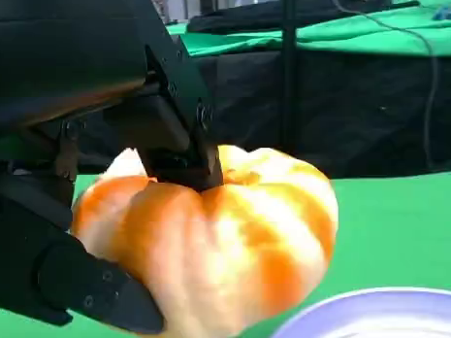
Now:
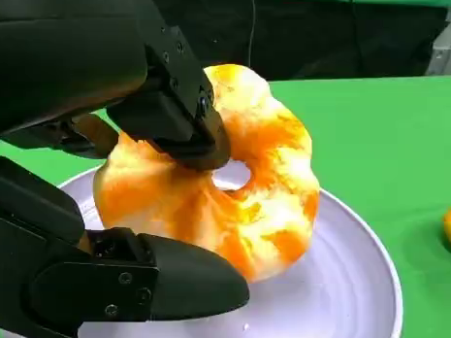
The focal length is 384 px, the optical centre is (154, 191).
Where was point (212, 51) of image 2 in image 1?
[380, 119]
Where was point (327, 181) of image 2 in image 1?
out of view
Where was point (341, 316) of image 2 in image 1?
out of view
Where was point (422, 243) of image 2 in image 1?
out of view
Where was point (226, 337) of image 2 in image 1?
out of view
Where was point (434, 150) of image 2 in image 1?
out of view
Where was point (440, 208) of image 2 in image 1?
out of view
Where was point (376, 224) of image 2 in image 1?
out of view
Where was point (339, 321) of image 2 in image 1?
out of view
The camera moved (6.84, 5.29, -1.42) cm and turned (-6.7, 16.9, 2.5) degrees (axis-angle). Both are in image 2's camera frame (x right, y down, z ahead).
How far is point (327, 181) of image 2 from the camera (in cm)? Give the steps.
Same point in image 1: out of view, so can't triangulate
Estimated depth ≈ 29.5 cm
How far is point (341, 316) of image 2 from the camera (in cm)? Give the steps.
Same point in image 1: out of view, so can't triangulate
Estimated depth ≈ 18.6 cm
